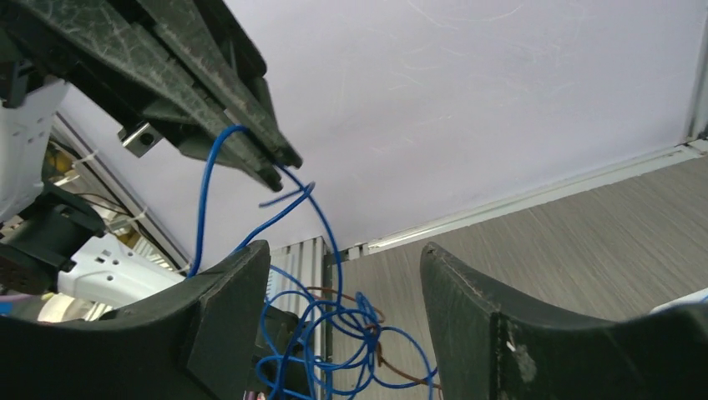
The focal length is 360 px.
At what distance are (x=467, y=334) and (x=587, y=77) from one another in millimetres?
664

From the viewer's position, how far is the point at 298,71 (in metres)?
0.56

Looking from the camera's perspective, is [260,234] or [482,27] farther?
[260,234]

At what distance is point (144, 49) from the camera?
0.377ft

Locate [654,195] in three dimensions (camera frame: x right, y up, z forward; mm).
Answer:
(469, 14, 550)

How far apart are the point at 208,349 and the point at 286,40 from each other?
0.53m

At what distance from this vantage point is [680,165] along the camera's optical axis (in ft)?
1.89

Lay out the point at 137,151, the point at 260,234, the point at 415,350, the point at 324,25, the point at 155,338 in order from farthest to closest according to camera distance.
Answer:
1. the point at 260,234
2. the point at 324,25
3. the point at 415,350
4. the point at 137,151
5. the point at 155,338

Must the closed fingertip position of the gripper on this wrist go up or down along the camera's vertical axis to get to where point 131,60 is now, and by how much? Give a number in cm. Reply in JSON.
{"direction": "up", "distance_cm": 6.4}

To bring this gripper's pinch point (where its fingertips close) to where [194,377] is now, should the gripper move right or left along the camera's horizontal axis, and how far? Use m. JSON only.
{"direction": "left", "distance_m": 0.031}

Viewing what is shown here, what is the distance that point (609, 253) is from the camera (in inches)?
19.70

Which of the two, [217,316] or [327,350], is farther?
[327,350]

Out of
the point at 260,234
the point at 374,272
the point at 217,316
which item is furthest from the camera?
the point at 260,234

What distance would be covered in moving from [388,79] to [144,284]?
1.463ft

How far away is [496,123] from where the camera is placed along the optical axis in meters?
0.63

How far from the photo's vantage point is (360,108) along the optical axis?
60.3cm

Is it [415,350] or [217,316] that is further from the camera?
[415,350]

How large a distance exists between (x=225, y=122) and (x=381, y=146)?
21.42 inches

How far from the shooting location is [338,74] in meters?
0.57

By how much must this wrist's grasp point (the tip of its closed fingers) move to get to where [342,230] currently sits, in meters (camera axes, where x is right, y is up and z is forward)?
(-0.011, -0.036, 0.606)

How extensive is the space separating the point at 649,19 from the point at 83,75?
28.67 inches

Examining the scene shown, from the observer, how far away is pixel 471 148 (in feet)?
2.16

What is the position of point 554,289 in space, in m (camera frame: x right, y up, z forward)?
(0.279, -0.116, 0.488)

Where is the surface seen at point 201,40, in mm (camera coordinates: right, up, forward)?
(-48, 54, 117)

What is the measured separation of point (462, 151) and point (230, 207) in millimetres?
456

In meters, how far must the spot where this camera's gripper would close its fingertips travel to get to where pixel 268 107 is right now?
0.07

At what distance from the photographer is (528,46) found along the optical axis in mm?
558
